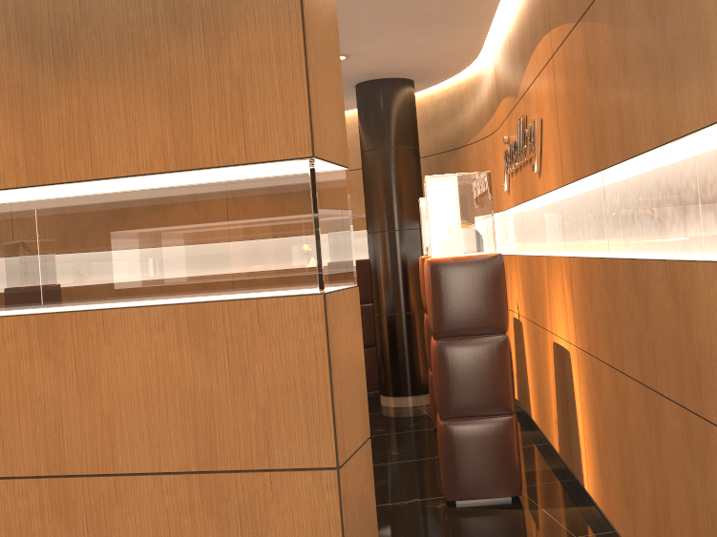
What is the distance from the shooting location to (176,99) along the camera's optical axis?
260 cm

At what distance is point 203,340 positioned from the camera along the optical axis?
8.53ft

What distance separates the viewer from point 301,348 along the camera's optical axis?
2528 mm

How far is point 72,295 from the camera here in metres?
2.71

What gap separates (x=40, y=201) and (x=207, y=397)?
2.70 ft

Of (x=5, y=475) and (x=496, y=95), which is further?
(x=496, y=95)

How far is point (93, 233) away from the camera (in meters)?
2.68

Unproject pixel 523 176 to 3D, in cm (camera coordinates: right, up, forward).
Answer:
(124, 69, 627)

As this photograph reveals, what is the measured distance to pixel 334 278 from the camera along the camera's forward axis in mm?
2624

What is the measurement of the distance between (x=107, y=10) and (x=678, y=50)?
1.81 meters

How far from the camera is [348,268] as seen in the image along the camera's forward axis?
9.19ft

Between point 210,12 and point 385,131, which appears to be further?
point 385,131

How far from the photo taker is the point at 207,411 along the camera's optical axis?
2.61m

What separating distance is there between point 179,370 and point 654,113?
6.05 ft

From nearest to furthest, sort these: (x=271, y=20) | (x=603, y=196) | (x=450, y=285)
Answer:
1. (x=271, y=20)
2. (x=603, y=196)
3. (x=450, y=285)

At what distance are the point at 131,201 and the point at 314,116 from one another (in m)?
0.64

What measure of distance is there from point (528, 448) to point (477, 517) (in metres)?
1.60

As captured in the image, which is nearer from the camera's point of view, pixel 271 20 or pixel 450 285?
pixel 271 20

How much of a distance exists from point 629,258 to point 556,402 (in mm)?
2389

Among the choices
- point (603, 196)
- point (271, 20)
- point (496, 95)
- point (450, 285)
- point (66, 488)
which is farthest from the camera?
point (496, 95)

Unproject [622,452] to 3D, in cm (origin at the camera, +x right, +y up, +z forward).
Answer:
(122, -85, 390)

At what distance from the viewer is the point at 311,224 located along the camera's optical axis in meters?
2.51

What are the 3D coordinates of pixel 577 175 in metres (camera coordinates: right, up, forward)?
(1.14, 0.49, 4.35)
